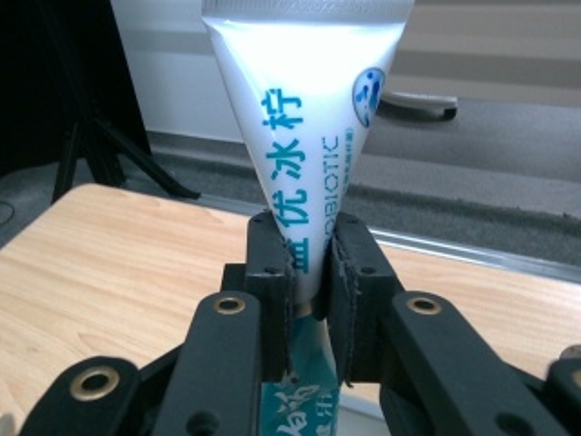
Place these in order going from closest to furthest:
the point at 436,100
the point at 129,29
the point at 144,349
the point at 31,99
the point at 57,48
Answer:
the point at 144,349 < the point at 57,48 < the point at 31,99 < the point at 129,29 < the point at 436,100

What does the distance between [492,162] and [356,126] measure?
1.60 m

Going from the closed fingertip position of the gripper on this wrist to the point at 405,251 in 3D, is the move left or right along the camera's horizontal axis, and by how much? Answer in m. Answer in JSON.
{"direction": "right", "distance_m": 0.107}

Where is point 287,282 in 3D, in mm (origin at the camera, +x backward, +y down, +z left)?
(-79, 13, 1)

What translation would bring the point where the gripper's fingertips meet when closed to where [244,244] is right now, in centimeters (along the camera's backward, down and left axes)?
(-28.5, 1.8, 5.0)

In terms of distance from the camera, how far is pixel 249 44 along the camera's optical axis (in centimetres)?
7.2

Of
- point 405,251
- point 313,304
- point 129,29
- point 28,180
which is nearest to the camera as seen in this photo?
point 313,304

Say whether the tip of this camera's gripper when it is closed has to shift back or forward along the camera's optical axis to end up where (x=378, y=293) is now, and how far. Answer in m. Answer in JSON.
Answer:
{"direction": "back", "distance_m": 0.035}

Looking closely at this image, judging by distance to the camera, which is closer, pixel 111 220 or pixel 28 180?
pixel 111 220

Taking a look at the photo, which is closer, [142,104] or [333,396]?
[333,396]

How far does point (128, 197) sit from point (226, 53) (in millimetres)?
431

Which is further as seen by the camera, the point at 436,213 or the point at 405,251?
the point at 436,213

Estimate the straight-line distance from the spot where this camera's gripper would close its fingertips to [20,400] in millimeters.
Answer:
296

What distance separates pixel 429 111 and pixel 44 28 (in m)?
1.50

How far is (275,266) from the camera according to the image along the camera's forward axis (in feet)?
0.26

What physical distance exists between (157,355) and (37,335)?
0.11m

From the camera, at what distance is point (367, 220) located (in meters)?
1.29

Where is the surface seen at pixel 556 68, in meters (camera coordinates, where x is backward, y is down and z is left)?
(-1.088, -0.400, -0.708)

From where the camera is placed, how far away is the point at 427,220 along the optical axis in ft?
4.19

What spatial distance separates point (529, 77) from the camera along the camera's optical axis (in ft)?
3.67

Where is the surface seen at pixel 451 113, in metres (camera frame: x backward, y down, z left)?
(-1.740, -0.451, -0.691)

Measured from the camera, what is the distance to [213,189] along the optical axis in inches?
57.51

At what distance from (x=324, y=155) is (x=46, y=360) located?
0.33 meters

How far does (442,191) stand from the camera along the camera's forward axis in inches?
54.22

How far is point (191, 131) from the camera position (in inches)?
62.01

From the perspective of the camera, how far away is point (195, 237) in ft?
1.34

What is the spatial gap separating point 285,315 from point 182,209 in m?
0.38
